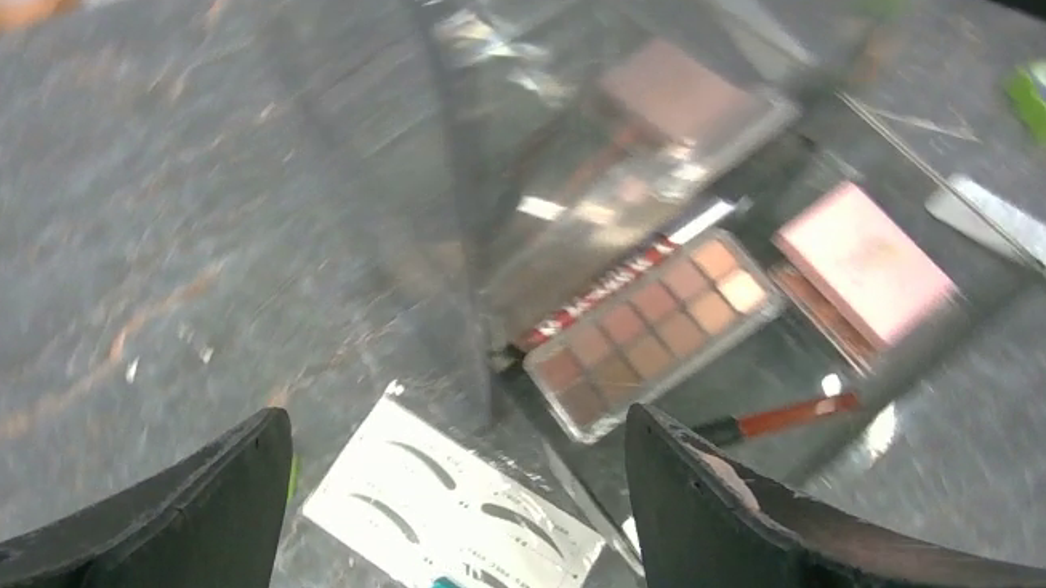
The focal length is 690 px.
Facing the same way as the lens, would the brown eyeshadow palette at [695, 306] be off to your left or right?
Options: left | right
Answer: right
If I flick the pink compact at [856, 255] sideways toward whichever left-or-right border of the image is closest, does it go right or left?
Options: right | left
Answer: right
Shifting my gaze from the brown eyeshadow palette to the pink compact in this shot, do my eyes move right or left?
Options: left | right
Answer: right
